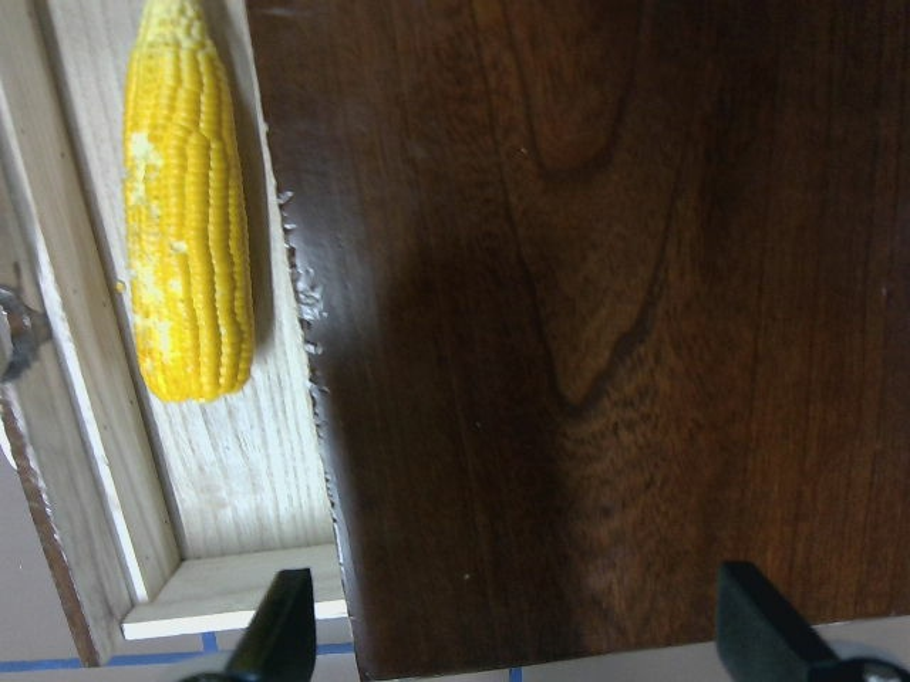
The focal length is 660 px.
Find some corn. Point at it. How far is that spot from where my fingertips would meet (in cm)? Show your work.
Where the fingertips would meet: at (509, 580), depth ≈ 16.0 cm
Corn: at (188, 249), depth ≈ 27.7 cm
Ahead = object depth - fingertip depth = 27.7 - 16.0 = 11.7 cm
Right of the fingertips ≈ -12.6 cm
Down from the fingertips ≈ -9.7 cm
Straight-line distance = √(ahead² + right² + down²) = √(11.7² + (-12.6)² + (-9.7)²) = 19.7 cm
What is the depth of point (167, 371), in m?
0.288
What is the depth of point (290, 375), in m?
0.338
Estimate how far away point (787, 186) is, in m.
0.242
